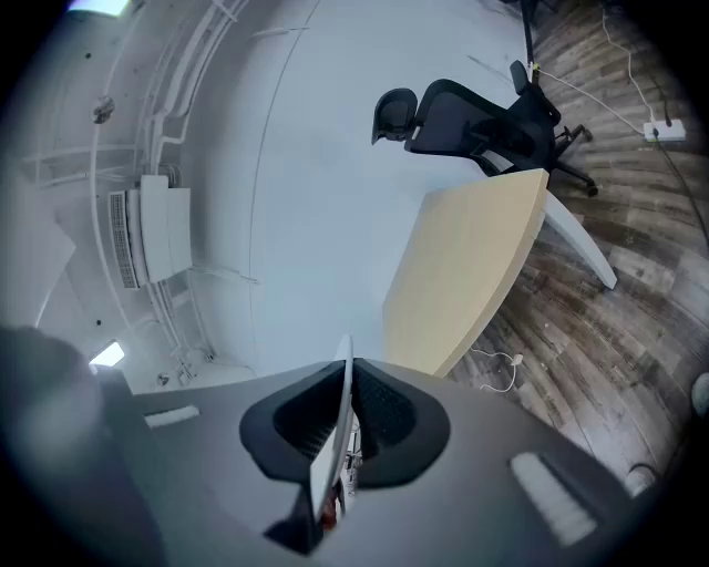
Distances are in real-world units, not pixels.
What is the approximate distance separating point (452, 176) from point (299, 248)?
138.2 centimetres

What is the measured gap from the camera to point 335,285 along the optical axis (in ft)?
5.02

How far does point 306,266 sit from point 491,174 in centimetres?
160.3

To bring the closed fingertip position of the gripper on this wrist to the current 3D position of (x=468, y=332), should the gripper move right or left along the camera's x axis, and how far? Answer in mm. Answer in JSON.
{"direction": "right", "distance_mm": 330}

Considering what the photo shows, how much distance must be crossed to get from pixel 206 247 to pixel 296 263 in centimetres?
120.3

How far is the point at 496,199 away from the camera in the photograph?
0.38m

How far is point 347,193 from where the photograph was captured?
3.970 ft

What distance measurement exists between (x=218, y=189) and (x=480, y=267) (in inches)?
83.69

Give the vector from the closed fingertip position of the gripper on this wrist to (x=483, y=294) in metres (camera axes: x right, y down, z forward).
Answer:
(0.357, -0.015, 0.278)

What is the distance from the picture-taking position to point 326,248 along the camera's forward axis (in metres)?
1.41

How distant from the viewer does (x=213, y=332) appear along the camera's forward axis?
84.97 inches

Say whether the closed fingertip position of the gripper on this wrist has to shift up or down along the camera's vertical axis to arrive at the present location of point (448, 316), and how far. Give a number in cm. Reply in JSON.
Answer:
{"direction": "down", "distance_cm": 7.2}

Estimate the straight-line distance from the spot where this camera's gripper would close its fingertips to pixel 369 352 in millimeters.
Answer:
1878

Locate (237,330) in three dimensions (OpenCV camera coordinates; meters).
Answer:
(-1.620, 0.714, 2.031)

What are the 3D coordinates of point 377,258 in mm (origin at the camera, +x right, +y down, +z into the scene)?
(199, -176, 1373)

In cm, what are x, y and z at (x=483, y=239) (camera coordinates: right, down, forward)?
(39.4, -12.1, 42.6)

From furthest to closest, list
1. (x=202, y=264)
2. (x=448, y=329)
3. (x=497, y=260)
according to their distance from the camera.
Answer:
(x=202, y=264) > (x=448, y=329) > (x=497, y=260)

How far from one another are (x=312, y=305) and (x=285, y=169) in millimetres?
1266

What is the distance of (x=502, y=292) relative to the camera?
1.149ft

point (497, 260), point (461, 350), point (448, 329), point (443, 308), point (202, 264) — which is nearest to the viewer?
point (497, 260)

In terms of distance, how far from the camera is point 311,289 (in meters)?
1.59

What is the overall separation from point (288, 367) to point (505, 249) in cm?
263.8

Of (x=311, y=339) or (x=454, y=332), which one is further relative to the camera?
(x=311, y=339)

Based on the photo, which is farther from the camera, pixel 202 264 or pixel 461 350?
pixel 202 264

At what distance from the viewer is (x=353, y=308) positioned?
1597mm

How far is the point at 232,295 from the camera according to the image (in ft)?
5.86

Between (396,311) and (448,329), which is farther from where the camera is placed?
(396,311)
